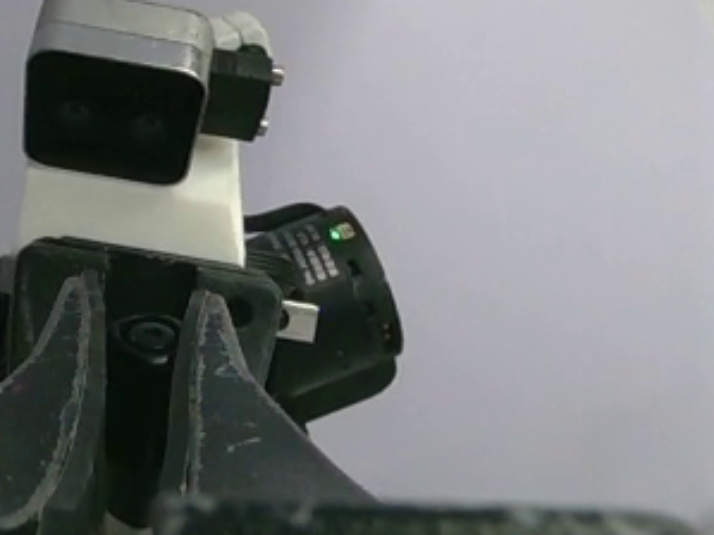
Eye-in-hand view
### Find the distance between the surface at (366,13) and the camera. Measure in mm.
754 millimeters

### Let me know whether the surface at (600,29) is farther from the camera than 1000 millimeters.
no

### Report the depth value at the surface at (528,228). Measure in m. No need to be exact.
0.78 meters

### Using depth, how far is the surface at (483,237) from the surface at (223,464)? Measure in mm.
707 millimeters

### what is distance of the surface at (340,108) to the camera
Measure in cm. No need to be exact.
76 centimeters

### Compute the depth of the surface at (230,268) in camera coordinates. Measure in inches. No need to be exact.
8 inches

